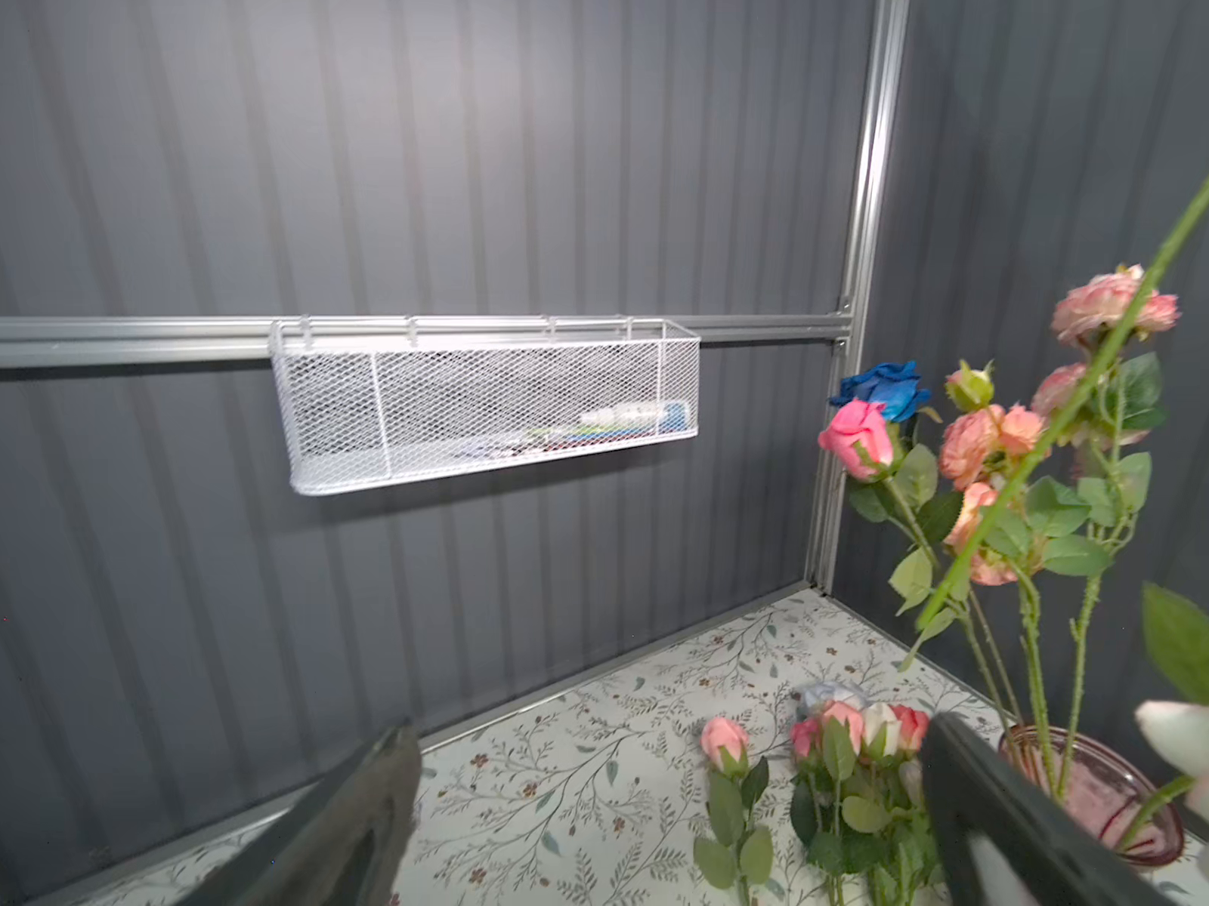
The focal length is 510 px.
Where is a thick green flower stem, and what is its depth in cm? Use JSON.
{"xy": [1069, 753], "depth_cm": 36.8}
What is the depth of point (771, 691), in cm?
71.0
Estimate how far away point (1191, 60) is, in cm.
50.1
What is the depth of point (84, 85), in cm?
36.7
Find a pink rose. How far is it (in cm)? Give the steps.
Location: (858, 426)
Edges: (841, 460), (882, 417)
Apparent size = √((882 - 841)² + (460 - 417)²) = 59 px
Physical size ≈ 4.2 cm
Depth = focal length · physical size / apparent size = 510 · 4.2 / 59 = 36.3 cm
